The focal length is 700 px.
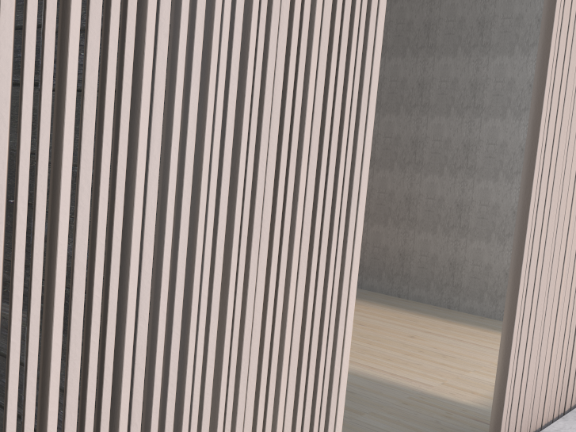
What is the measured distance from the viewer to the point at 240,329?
1262 millimetres

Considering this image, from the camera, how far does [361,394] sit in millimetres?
3515

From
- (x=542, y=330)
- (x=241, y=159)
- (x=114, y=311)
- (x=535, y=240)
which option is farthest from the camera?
(x=542, y=330)

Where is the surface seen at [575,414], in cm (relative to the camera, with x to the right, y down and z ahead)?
(112, 78, 268)

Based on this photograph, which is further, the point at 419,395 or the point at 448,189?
the point at 448,189

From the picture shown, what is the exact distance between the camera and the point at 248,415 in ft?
4.21

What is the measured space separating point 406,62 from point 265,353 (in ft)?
17.3

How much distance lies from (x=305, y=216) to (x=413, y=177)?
4936 mm

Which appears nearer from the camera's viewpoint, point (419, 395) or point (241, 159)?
point (241, 159)

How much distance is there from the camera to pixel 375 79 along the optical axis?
4.77ft

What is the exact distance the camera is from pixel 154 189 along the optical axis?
1.05m

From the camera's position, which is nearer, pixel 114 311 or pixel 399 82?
pixel 114 311

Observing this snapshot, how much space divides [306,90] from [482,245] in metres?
4.72

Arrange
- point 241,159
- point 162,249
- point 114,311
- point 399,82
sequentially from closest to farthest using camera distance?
1. point 114,311
2. point 162,249
3. point 241,159
4. point 399,82

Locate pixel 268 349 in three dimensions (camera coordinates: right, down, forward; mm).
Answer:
(-37, 246, 1296)

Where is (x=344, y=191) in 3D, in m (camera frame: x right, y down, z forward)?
(0.11, -0.05, 1.42)

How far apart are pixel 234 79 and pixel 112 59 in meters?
0.24

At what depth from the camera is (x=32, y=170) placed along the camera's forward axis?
2096 millimetres

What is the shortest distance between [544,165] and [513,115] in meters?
3.52

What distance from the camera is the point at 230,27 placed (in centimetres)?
116

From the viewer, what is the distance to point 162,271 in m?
1.09

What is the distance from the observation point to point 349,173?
1.42 m

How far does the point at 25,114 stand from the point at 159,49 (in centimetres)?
23
